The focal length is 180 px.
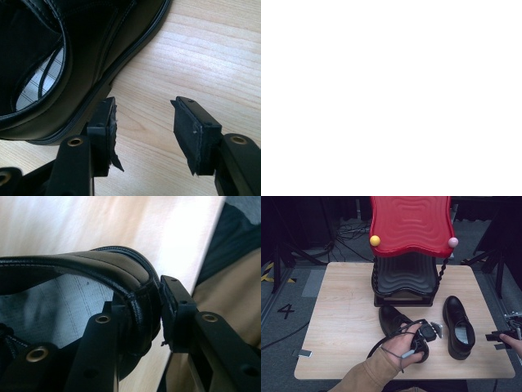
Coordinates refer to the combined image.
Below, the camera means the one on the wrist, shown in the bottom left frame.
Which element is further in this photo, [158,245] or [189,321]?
[158,245]

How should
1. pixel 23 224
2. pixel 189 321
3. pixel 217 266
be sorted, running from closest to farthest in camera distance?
pixel 189 321, pixel 23 224, pixel 217 266

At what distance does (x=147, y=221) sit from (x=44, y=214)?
0.109 meters

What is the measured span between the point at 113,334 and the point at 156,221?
0.160m

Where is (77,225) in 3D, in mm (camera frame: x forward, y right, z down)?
(185, -56, -72)

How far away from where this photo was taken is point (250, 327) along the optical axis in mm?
202

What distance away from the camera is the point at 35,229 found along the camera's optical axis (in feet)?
0.599

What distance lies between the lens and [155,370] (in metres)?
0.203

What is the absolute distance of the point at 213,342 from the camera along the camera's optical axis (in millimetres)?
62

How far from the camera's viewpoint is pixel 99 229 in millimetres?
187

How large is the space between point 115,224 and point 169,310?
136 millimetres

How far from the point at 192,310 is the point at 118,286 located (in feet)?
0.116

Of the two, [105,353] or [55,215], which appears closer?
[105,353]

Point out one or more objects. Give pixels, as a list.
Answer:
- padded heel collar (124, 265)

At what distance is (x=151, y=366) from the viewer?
0.202 meters

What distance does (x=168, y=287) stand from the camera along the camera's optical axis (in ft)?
0.316

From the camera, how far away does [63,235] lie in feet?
0.607

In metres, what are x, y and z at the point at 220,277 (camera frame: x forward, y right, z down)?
(0.233, 0.121, -0.022)
